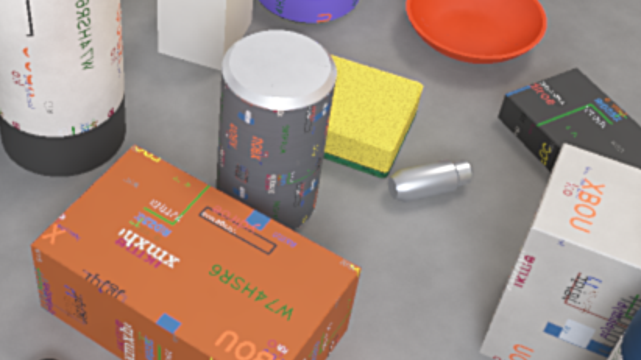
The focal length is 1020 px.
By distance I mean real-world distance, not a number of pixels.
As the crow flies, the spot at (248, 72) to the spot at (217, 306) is 13 centimeters.
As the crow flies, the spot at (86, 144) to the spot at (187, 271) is 15 centimeters.
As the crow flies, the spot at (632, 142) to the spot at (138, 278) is 35 centimeters.
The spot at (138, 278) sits 55 centimeters from the camera.
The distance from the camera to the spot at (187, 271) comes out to 56 centimeters.
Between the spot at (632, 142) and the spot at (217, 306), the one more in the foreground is the spot at (217, 306).
